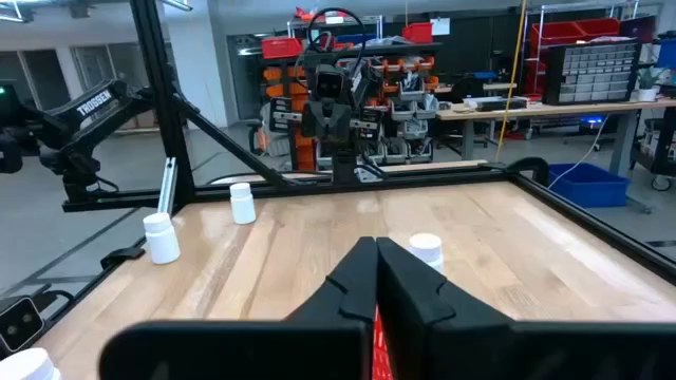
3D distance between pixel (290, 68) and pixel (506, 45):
3.3 m.
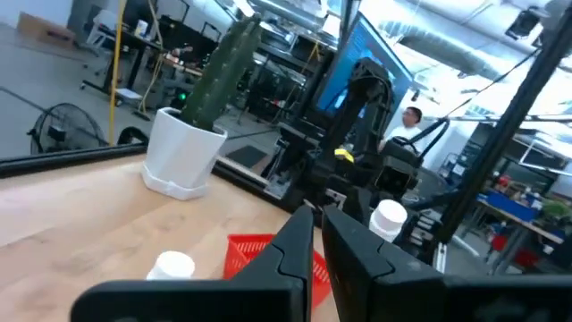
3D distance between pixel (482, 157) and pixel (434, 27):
4.6 m.
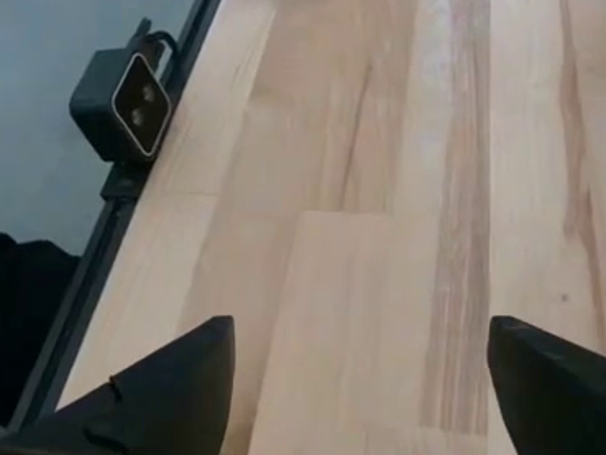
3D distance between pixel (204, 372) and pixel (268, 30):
0.3 m.
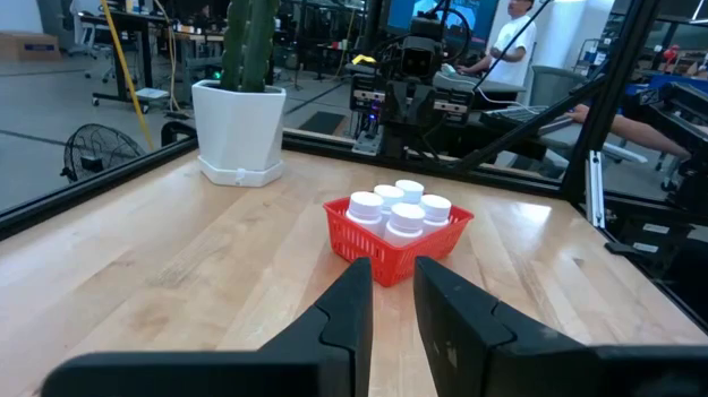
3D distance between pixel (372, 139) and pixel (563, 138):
0.5 m.
